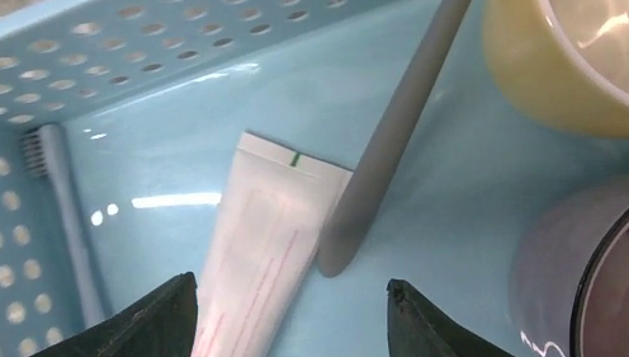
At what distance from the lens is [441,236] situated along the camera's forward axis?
0.220m

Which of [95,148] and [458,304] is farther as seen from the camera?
[95,148]

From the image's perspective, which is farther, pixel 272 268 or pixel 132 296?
pixel 132 296

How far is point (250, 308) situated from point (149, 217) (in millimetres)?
63

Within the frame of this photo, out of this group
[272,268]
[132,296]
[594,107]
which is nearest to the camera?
[594,107]

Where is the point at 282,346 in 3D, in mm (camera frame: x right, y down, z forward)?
(-14, 71, 227)

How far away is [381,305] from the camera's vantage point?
0.731 ft

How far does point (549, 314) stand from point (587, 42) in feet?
0.370

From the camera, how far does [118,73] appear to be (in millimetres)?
210

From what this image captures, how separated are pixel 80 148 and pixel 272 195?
90 mm

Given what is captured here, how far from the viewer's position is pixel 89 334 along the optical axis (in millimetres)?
98

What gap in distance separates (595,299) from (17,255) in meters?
0.229

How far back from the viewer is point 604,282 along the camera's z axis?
210 millimetres

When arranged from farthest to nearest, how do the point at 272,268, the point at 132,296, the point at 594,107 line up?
the point at 132,296 > the point at 272,268 > the point at 594,107

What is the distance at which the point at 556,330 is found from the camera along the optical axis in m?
0.147

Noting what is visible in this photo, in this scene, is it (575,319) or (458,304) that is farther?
(458,304)

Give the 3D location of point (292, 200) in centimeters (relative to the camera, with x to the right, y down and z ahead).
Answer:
(-0.9, 0.9, 22.1)

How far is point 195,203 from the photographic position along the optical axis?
0.770 ft

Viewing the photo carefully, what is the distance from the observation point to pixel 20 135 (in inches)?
9.34

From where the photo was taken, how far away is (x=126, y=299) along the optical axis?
0.238 meters

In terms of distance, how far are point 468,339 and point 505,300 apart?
0.130 metres

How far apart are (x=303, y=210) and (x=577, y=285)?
0.111m

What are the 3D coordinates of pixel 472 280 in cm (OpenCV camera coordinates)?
(6.3, 4.1, 21.8)
